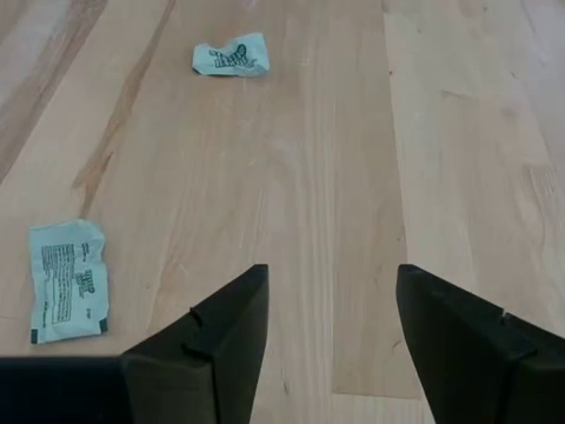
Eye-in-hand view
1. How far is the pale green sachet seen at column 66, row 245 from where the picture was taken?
Roughly 19.1 centimeters.
